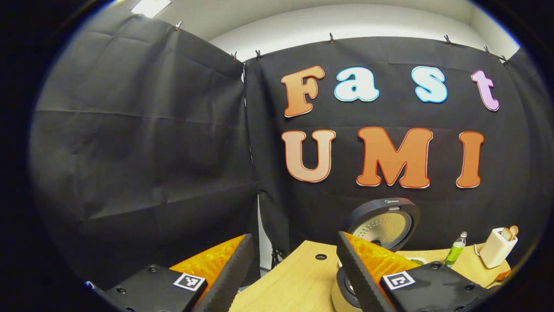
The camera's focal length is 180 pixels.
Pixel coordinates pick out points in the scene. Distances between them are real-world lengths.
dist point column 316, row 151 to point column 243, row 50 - 1118mm
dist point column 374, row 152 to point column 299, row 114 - 480mm
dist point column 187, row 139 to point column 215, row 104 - 306mm
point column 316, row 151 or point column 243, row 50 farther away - point column 243, row 50
